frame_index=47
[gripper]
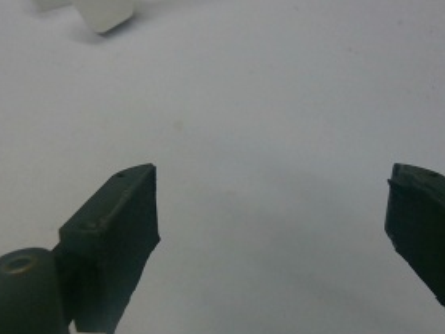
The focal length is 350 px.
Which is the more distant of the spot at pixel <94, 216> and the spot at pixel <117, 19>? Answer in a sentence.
Comparing how far the spot at pixel <94, 216> and the spot at pixel <117, 19> are from the camera, the farther is the spot at pixel <117, 19>.
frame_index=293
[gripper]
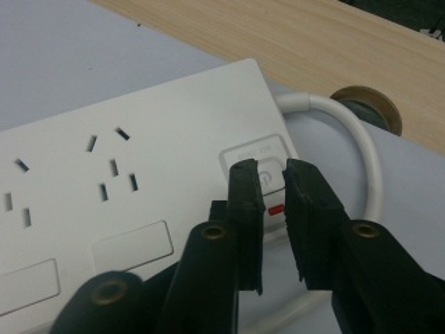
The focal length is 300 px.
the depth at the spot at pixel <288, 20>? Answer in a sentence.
In this image, the depth of the spot at pixel <288, 20> is roughly 21.3 cm.
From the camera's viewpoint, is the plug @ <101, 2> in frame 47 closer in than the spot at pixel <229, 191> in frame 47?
no
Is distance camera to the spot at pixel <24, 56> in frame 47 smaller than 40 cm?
yes
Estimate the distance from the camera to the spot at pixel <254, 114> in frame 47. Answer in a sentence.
From the lens, the spot at pixel <254, 114> in frame 47 is about 22.4 cm away.
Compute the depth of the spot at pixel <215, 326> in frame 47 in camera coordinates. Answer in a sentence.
Along the camera's viewing axis, the spot at pixel <215, 326> in frame 47 is 16.9 cm out.
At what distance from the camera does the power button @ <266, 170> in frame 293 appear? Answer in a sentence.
Relative to the camera, the power button @ <266, 170> in frame 293 sits at a depth of 12.5 cm.
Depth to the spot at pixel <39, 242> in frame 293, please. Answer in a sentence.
The image puts the spot at pixel <39, 242> in frame 293 at a depth of 12.4 cm.
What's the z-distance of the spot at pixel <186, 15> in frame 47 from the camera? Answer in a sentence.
Looking through the camera, the spot at pixel <186, 15> in frame 47 is about 27.2 cm away.
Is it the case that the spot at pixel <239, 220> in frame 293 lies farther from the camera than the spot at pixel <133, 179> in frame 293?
no
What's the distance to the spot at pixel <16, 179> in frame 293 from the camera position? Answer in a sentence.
Relative to the camera, the spot at pixel <16, 179> in frame 293 sits at a depth of 13.4 cm.
